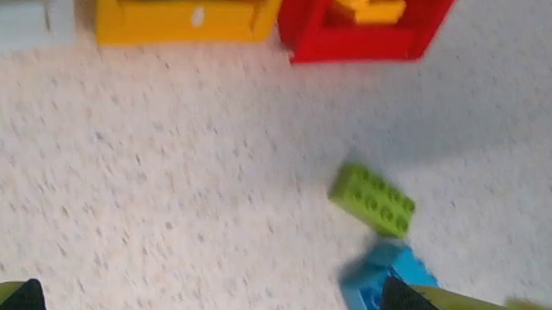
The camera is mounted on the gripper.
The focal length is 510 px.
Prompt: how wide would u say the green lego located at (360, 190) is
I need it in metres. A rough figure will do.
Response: 0.03 m

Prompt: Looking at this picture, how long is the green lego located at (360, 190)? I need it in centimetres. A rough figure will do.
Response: 6 cm.

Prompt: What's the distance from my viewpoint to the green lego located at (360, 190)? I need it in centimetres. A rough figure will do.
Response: Looks like 37 cm.

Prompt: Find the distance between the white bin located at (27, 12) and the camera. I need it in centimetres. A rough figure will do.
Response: It's roughly 28 cm from the lens.

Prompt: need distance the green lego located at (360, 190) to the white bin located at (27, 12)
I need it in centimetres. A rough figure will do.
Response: 26 cm

